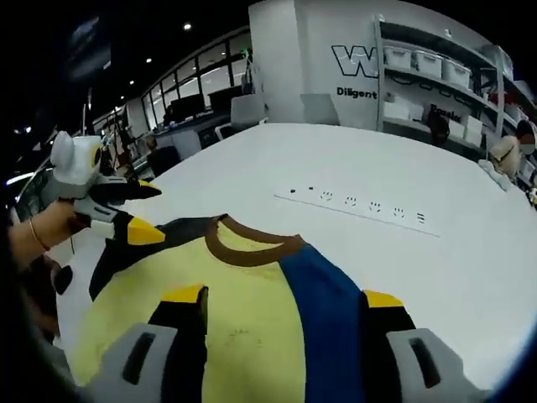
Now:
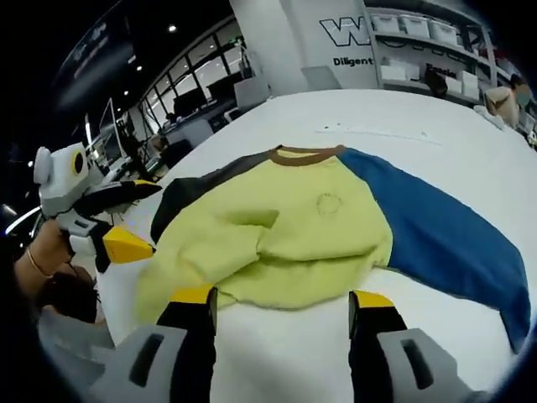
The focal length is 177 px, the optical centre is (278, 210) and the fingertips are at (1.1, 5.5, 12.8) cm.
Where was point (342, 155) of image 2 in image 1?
[288, 262]
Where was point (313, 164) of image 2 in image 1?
[248, 268]
